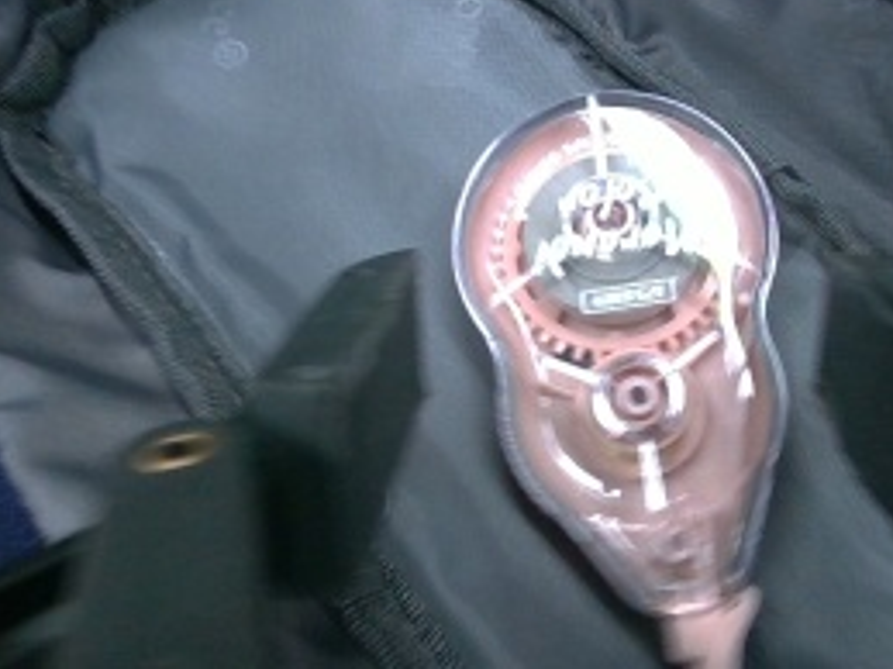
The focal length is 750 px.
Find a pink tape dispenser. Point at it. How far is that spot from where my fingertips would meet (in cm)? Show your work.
Where the fingertips would meet: pixel (616, 298), depth ≈ 11.2 cm
Pink tape dispenser: pixel (615, 222), depth ≈ 12.5 cm
Ahead = object depth - fingertip depth = 12.5 - 11.2 = 1.3 cm
Right of the fingertips ≈ 0.1 cm
Down from the fingertips ≈ -1.2 cm
Total distance = sqrt(ahead^2 + right^2 + down^2) = sqrt(1.3^2 + 0.1^2 + (-1.2)^2) = 1.8 cm
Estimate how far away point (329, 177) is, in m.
0.142
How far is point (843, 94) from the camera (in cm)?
14.3
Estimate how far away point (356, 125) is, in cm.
14.7
